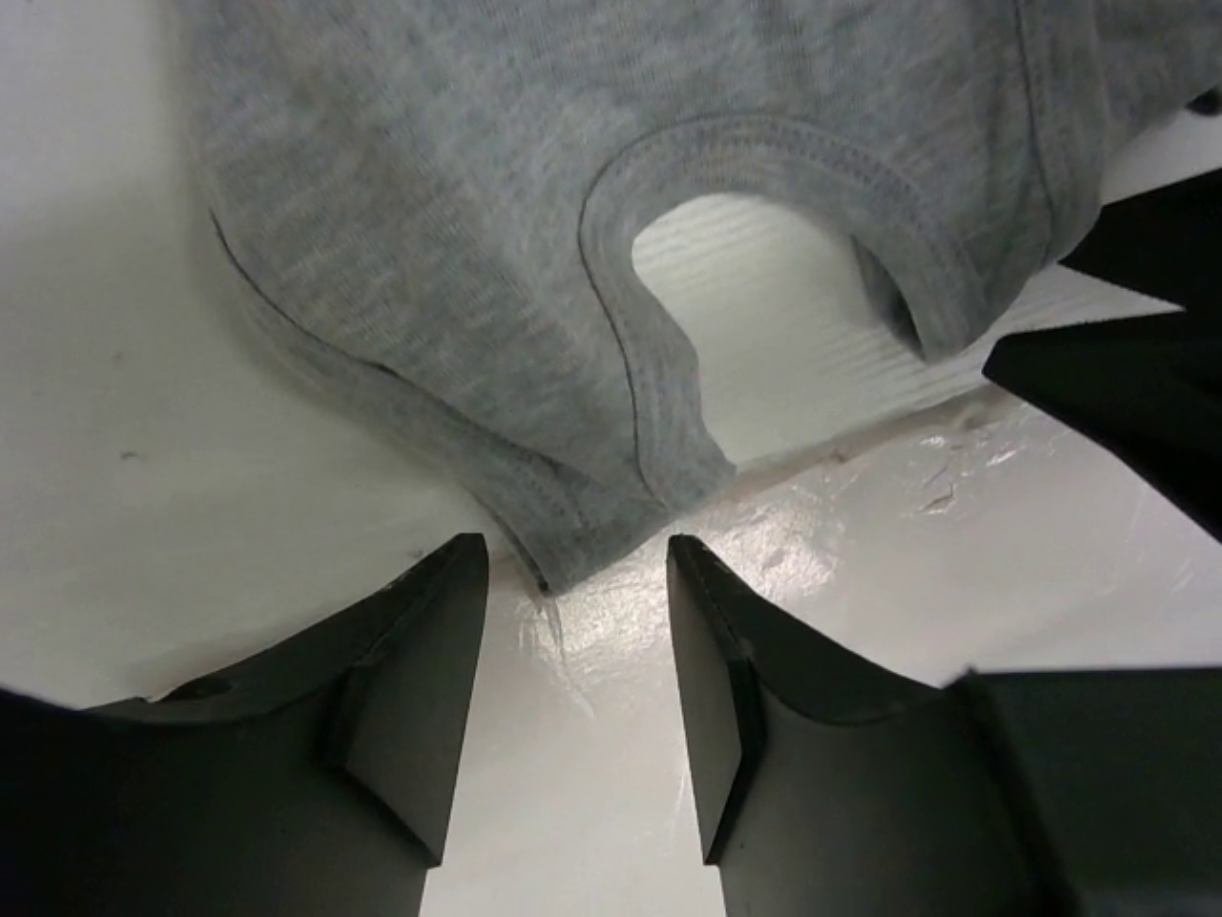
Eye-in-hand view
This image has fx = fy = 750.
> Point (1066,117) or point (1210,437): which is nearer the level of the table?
point (1066,117)
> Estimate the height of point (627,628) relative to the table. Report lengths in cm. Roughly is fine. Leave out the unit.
0
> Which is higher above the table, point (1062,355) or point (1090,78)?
point (1062,355)
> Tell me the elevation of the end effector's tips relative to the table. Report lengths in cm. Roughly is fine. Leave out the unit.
2
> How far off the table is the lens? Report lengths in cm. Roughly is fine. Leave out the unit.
14
